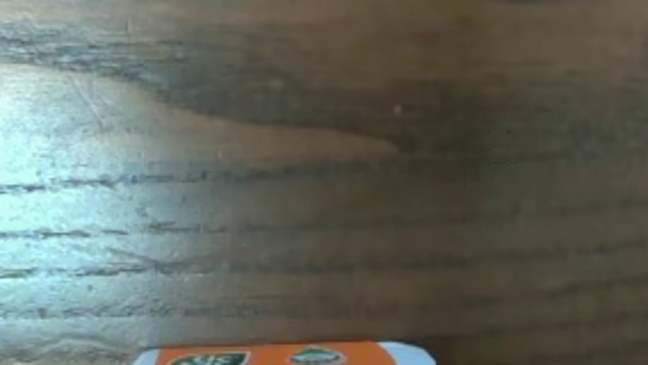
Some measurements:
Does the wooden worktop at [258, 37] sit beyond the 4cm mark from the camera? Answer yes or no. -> yes
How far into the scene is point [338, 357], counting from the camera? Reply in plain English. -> Roughly 9.6cm.
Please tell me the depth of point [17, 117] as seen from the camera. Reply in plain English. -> Roughly 9.7cm.
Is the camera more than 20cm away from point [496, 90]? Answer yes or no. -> no
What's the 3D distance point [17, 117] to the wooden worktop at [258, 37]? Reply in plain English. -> approx 3.4cm
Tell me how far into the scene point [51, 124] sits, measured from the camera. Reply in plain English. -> Close to 9.7cm.
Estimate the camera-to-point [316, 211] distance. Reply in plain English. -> Maybe 10.3cm.
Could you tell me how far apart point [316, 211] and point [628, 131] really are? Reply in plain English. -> 4.6cm or so.
